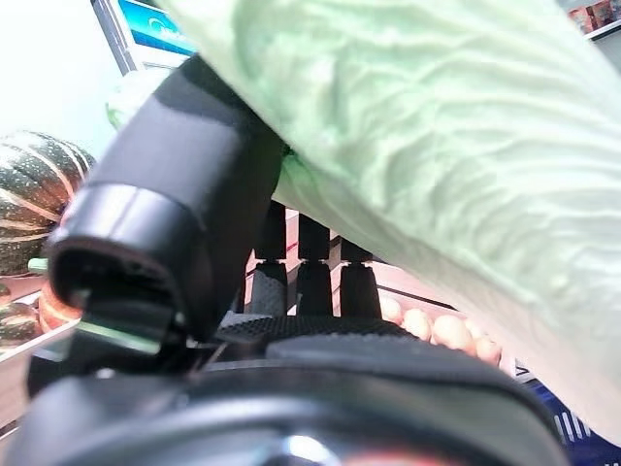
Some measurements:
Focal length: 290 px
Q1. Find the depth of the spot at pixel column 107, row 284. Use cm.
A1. That's 5.5 cm.

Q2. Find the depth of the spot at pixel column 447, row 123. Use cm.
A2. That's 7.1 cm.

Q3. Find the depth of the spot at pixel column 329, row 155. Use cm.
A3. That's 7.6 cm.

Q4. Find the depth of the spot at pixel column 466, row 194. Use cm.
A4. That's 7.4 cm.

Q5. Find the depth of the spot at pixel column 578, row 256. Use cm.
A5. That's 7.1 cm.

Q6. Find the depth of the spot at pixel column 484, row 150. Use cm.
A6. That's 7.2 cm.

